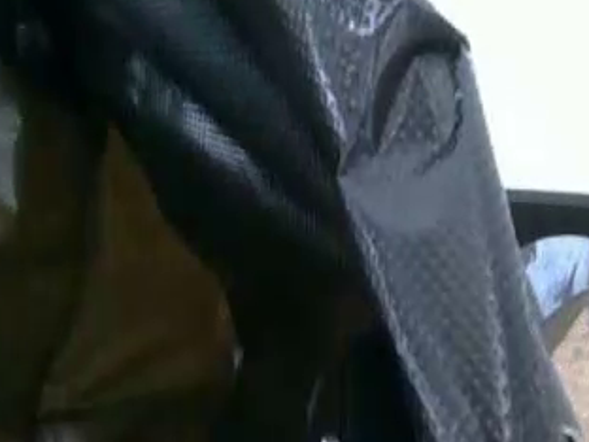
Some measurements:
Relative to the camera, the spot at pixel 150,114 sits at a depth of 150 mm.
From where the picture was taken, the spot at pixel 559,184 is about 485 mm away.
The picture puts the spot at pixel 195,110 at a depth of 142 mm.
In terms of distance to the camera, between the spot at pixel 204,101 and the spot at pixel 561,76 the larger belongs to the spot at pixel 561,76.
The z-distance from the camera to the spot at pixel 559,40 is 421 mm.
